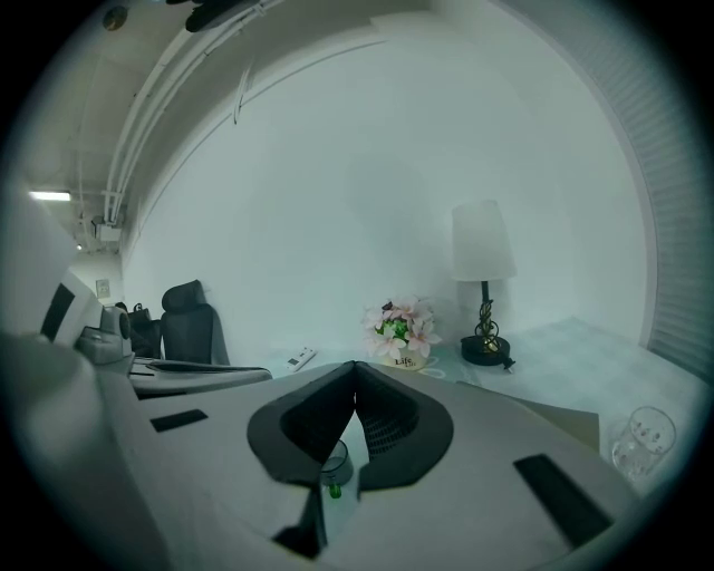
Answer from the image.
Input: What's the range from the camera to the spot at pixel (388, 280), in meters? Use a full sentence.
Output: Relative to the camera, the spot at pixel (388, 280) sits at a depth of 0.483 m.
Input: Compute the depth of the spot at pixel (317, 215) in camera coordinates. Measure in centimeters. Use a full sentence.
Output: Measured from the camera, the spot at pixel (317, 215) is 52.0 cm away.
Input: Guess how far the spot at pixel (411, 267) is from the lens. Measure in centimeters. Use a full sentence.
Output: Looking through the camera, the spot at pixel (411, 267) is about 46.4 cm away.
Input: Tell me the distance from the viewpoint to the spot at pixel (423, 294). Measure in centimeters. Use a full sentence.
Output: The depth of the spot at pixel (423, 294) is 46.4 cm.
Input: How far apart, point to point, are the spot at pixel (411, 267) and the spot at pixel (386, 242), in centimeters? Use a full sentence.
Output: Taking depth into account, the spot at pixel (411, 267) and the spot at pixel (386, 242) are 9.9 cm apart.
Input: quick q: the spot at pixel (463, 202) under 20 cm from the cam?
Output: no
